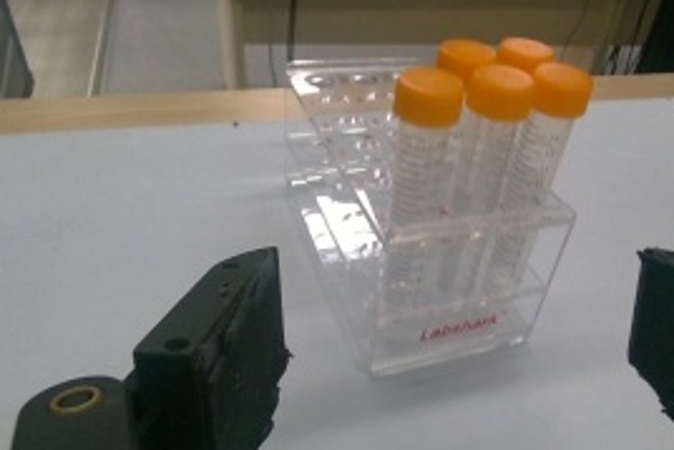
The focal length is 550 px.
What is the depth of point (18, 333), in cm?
22.4
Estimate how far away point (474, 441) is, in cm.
21.2
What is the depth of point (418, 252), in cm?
20.0
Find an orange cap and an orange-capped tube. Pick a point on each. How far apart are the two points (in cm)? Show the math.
Orange cap: pixel (426, 106), depth ≈ 16.8 cm
Orange-capped tube: pixel (526, 54), depth ≈ 19.3 cm
Gap across the image ≈ 4.5 cm
Depth gap = 19.3 − 16.8 = 2.5 cm
Straight-line distance = √(gap across the image² + depth gap²) = √(4.5² + 2.5²) = 5.1 cm
